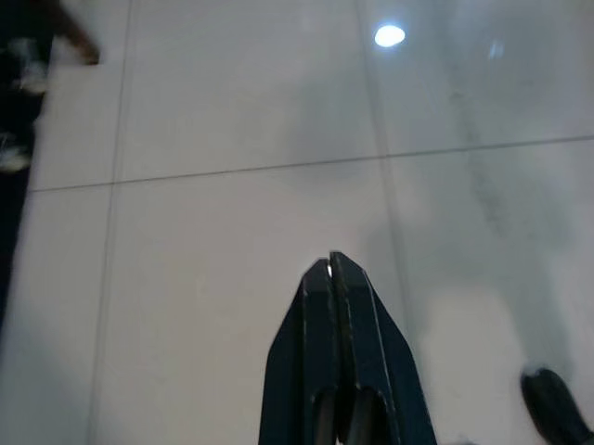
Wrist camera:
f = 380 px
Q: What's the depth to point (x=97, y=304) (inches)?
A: approximately 31.4 in
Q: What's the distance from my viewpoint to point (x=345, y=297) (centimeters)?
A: approximately 8.4 cm
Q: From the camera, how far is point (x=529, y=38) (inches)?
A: approximately 33.9 in
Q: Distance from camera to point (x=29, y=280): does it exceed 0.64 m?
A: yep
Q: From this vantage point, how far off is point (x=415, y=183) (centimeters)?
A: approximately 77.7 cm
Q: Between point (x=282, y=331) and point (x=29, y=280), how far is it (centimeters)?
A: approximately 95.5 cm
